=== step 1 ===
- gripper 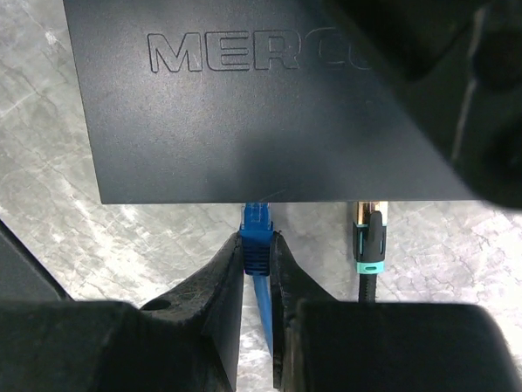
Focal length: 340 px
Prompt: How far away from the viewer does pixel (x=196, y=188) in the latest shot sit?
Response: 12.7 centimetres

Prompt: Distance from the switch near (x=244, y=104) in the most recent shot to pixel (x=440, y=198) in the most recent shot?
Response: 7.4 centimetres

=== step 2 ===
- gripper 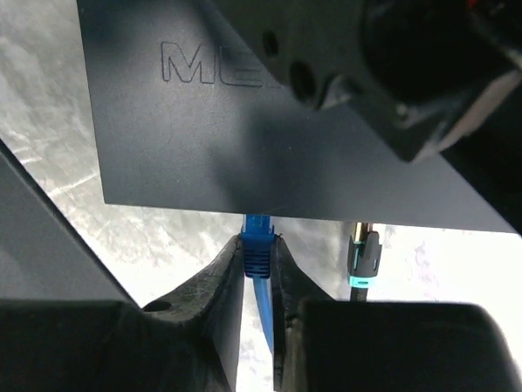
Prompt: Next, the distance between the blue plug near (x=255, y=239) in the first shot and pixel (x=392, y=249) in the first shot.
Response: 6.4 centimetres

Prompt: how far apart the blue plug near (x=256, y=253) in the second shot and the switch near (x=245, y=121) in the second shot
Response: 5.4 centimetres

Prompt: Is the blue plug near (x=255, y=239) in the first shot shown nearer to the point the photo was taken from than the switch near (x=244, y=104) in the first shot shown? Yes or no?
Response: no

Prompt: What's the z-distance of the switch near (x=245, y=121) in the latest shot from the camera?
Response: 11.2 centimetres

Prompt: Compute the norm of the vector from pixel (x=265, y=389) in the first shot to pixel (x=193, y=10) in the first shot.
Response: 18.0 centimetres

